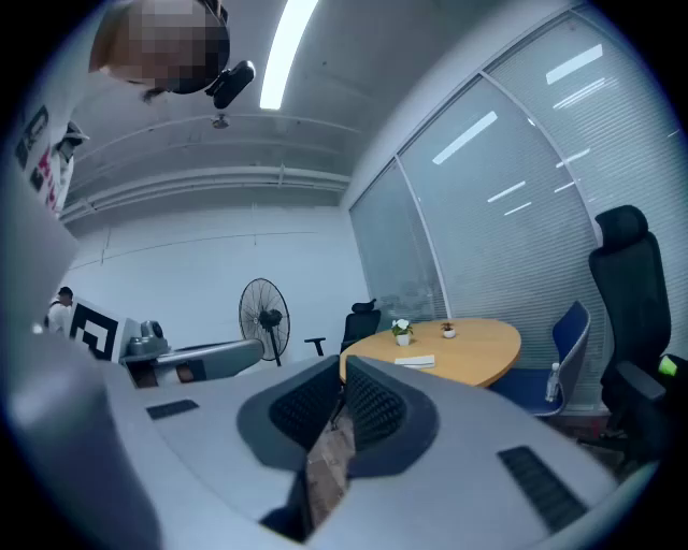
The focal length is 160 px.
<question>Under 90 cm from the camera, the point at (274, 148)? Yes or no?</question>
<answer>No</answer>
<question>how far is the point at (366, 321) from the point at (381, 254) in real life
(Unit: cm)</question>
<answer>My estimate is 81.5 cm.</answer>
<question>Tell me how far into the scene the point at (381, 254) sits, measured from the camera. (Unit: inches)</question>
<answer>Around 74.7 in.</answer>
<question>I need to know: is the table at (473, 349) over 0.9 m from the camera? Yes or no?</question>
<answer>No</answer>
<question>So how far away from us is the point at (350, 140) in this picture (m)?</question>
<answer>Around 2.058 m.</answer>
